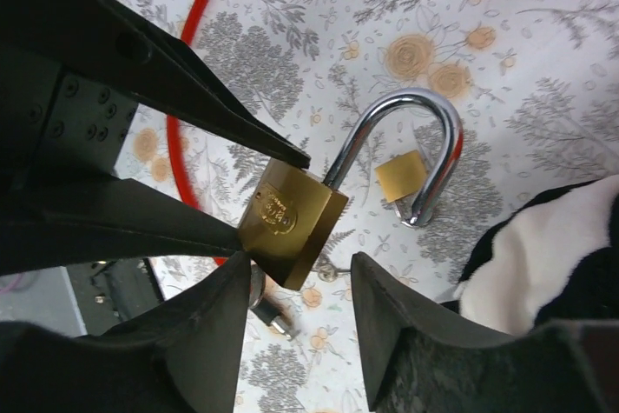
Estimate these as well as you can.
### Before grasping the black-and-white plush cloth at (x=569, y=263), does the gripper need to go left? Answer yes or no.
No

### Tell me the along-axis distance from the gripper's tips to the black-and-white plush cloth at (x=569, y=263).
0.02 m

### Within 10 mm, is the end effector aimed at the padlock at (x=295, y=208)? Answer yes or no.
No

